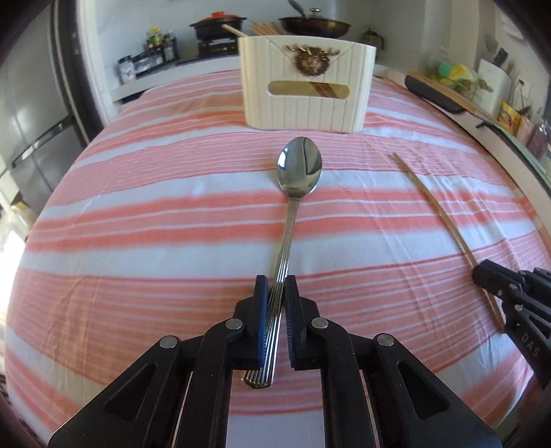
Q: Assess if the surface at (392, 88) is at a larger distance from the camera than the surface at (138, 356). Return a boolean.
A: true
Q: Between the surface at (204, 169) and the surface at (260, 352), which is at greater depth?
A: the surface at (204, 169)
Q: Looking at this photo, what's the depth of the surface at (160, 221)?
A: about 16.0 centimetres
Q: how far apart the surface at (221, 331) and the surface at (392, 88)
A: about 71.8 centimetres
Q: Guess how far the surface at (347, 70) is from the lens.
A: about 18.0 centimetres
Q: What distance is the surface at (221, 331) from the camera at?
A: about 7.1 centimetres
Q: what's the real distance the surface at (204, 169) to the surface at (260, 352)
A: about 18.2 centimetres
